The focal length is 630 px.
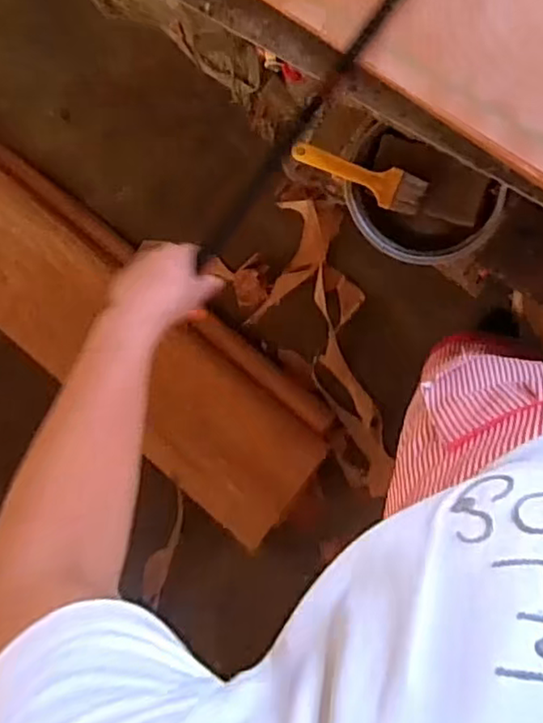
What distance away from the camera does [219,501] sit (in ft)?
4.88

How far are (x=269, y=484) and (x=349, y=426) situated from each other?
205mm

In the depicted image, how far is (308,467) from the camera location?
4.701 ft

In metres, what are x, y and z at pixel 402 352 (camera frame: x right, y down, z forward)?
(0.278, -0.031, 1.342)

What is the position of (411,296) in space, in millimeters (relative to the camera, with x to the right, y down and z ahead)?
(295, -143, 1312)

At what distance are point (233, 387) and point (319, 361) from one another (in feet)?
0.67

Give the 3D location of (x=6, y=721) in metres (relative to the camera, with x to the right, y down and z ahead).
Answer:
(-0.099, 0.130, 0.319)

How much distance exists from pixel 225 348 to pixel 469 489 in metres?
1.19

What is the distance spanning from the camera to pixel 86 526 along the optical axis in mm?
459

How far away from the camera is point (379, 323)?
1.36 metres

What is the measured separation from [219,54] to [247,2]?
0.85m

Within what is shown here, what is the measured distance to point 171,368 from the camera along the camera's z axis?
1.53 metres

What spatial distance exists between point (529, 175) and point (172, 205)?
4.505ft

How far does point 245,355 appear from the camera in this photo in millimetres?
1482

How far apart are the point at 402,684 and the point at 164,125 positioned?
172.9 cm

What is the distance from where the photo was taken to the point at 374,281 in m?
1.35

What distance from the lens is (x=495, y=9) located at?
55.8cm

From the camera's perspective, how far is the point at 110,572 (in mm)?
463
